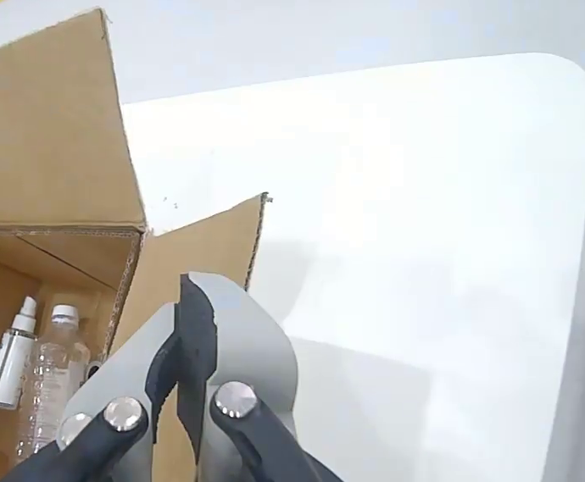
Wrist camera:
Q1. closer one? the point at (281,390) / the point at (447,423)
Reply in plain English.
A1. The point at (281,390) is closer to the camera.

Q2. Which one is more distant from the lens: the point at (209,476) or the point at (359,6)? Reply in plain English.
A2. It's the point at (359,6).

Q3. From where this photo was taken, how far away is the point at (148,238)? Reply in plain English.
A3. It's about 9.2 inches away.

Q4. In three-dimensional space, how far apart are the point at (281,390) and the point at (209,476)? Reply in plain English.
A4. Just about 1.0 inches.

Q5. Would you say the point at (214,189) sits under 40 inches away from the camera?
A5. Yes.

Q6. Depth reading at the point at (64,329)? Reply in plain English.
A6. 15.3 inches, roughly.

Q7. Could you work out the distance between the point at (214,189) and the point at (447,423)? Reply in plain English.
A7. About 12.3 inches apart.

